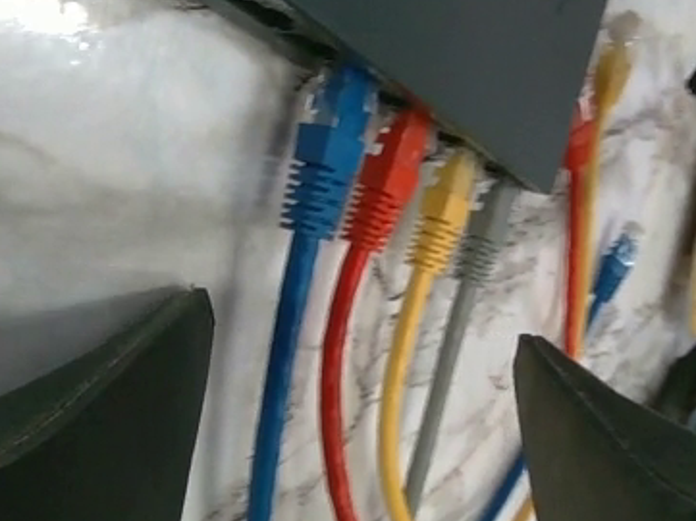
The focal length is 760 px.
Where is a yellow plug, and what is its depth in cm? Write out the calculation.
Position in the image: (450, 195)
Endpoints: (422, 202), (466, 217)
Span in pixels = sqrt((466 - 422)**2 + (217 - 202)**2) = 46 px
True span ~ 1.3 cm
Depth = focal length * true span / span in pixels = 760 * 1.3 / 46 = 21.5 cm
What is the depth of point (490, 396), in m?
0.305
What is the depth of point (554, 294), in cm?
34.2
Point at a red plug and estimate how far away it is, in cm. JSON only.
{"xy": [390, 172], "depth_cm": 17.4}
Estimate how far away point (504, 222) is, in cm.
23.2
